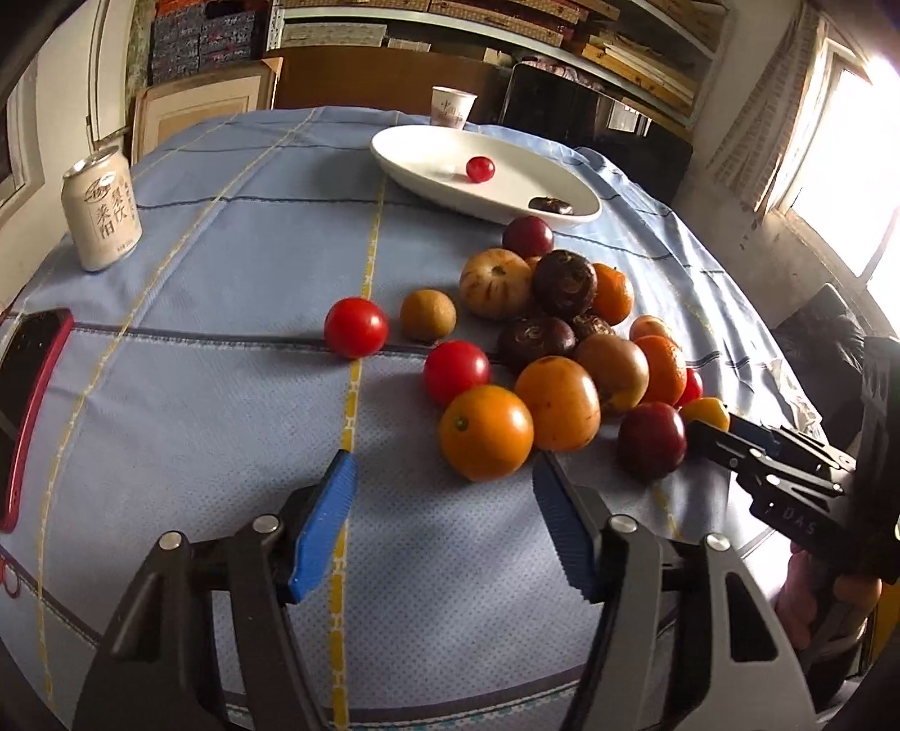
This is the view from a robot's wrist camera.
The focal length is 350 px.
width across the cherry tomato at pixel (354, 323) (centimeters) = 3
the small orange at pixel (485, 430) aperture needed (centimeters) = 4
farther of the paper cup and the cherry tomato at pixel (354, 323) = paper cup
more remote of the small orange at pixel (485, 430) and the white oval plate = white oval plate
